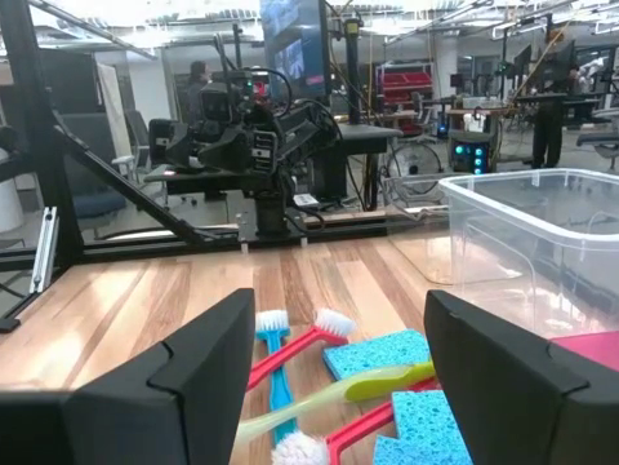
(1) Alignment to the blue brush seen at (270, 320), two components please: lateral and vertical.
Solution: Correction is 1.7 inches to the left and 7.5 inches down.
(2) Compare the red brush seen at (333, 327) and the blue handle: which is nearer the fingertips?
Solution: I'd say the blue handle.
(3) What's the sideways correction so the jaws line up with the blue sponge seen at (399, 348)?
Solution: Should be 3.4 inches to the right.
